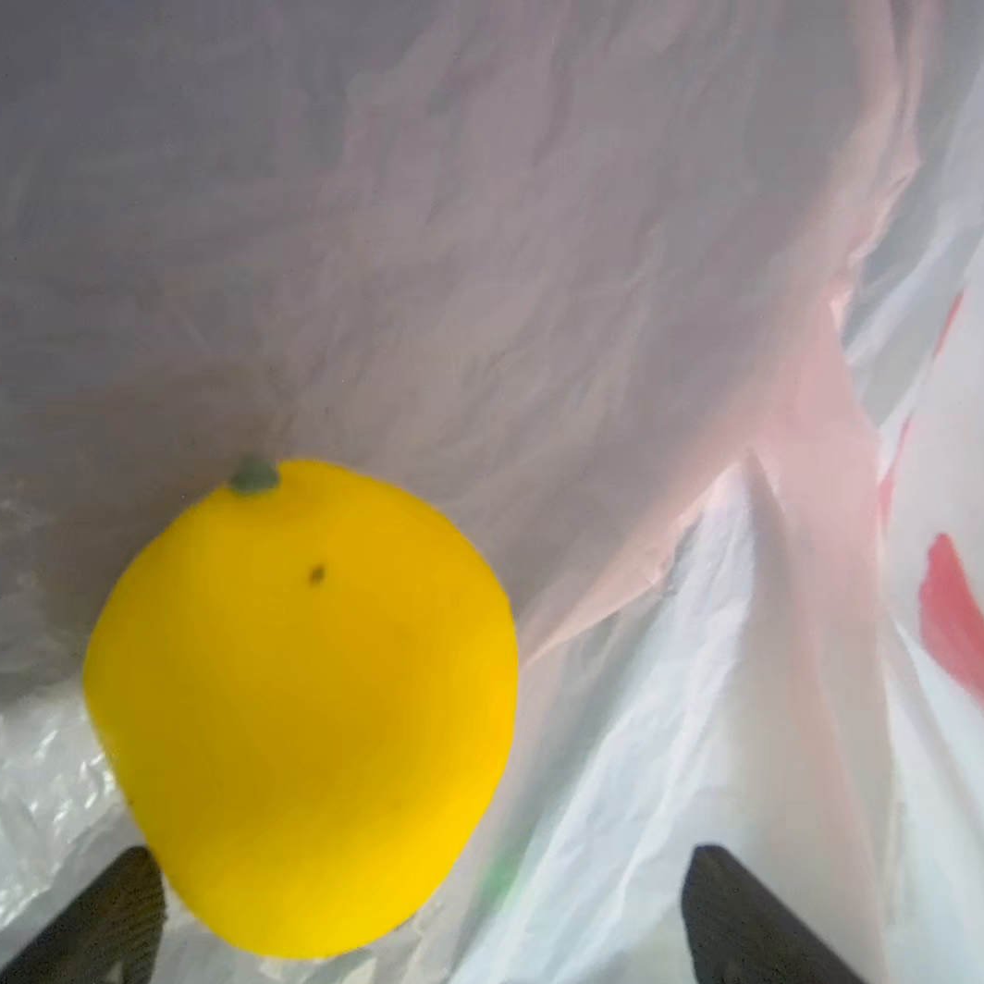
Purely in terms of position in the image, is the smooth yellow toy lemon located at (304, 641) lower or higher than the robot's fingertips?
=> In the image, the smooth yellow toy lemon located at (304, 641) appears higher than the robot's fingertips.
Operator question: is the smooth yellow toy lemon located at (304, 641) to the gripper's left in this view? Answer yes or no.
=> yes
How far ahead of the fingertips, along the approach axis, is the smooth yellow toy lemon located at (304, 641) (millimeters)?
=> Looks like 6 mm.
